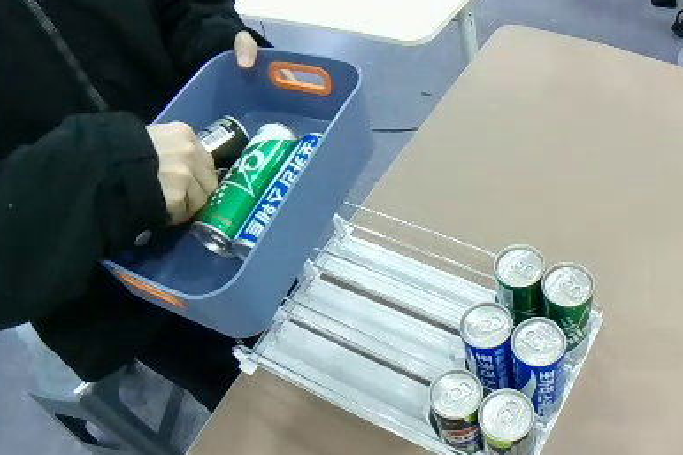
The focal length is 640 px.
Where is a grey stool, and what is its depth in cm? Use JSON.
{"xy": [89, 409], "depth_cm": 139.6}
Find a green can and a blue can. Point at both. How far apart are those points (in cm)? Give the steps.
Green can: at (220, 220), depth ~ 53.8 cm
Blue can: at (487, 324), depth ~ 60.3 cm
Difference across the image ~ 25.8 cm
Depth difference = 60.3 - 53.8 = 6.5 cm
Straight-line distance = sqrt(difference across the image**2 + depth difference**2) = sqrt(25.8**2 + 6.5**2) = 26.6 cm
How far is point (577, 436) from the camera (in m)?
0.681
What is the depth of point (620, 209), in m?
0.820
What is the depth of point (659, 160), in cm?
85.4
